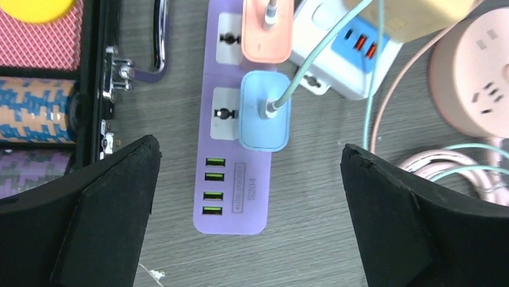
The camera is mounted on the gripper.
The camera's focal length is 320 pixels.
From the camera's view, which of the two is not the rightmost: the white power strip at pixel <321, 9> or the purple power strip at pixel <233, 176>? -> the purple power strip
Would choosing the purple power strip at pixel <233, 176> be an error if the request was for whichever of the purple power strip at pixel <233, 176> and the white power strip at pixel <321, 9> is further left in the image? -> no
